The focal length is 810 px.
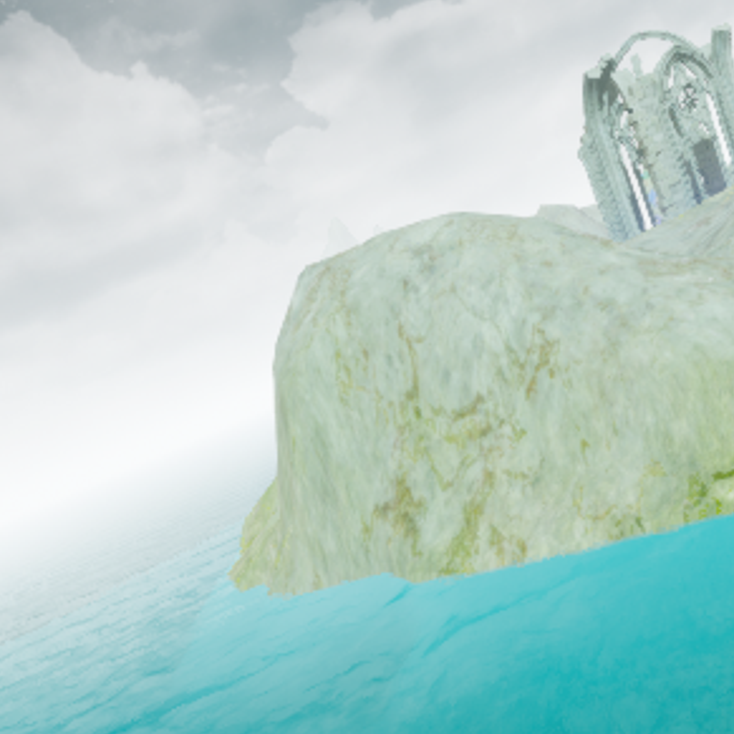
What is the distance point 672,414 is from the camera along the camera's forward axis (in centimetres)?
1651

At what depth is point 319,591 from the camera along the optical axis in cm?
2311

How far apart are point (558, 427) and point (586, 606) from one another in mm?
4685

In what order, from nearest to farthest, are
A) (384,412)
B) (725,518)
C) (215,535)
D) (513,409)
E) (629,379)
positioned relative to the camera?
(725,518) → (629,379) → (513,409) → (384,412) → (215,535)

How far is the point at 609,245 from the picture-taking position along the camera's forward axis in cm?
2117

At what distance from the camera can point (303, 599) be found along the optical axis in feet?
77.1

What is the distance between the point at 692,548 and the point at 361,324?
11.7m

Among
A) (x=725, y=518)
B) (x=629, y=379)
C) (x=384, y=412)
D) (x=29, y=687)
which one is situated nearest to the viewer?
(x=725, y=518)

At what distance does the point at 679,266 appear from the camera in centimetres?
1952

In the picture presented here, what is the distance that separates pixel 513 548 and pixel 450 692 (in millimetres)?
3585

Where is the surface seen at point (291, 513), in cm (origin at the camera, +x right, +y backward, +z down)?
(-229, -2581, 473)

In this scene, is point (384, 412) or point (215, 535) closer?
point (384, 412)

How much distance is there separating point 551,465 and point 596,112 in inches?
1438

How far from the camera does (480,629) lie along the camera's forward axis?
54.9 feet

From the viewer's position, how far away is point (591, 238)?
71.1ft

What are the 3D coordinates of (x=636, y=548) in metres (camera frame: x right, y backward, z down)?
(5.53, -15.55, 3.68)

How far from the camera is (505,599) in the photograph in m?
16.9

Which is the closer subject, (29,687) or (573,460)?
(573,460)

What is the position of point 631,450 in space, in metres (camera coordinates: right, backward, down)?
(5.79, -16.92, 1.80)

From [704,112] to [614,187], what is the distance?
266 inches

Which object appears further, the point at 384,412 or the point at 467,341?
the point at 384,412

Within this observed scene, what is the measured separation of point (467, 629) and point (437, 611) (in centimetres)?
115

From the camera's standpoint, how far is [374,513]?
2190 centimetres
